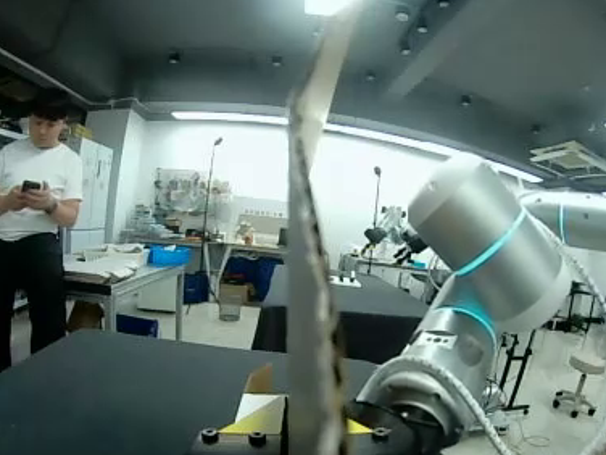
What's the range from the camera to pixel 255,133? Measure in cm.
487.9 centimetres

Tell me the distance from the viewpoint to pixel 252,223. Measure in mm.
4645 millimetres

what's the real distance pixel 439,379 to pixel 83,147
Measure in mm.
4041 millimetres

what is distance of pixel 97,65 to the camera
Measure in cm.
336.4 centimetres

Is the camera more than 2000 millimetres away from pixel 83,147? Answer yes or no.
yes

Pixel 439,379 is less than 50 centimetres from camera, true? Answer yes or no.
yes

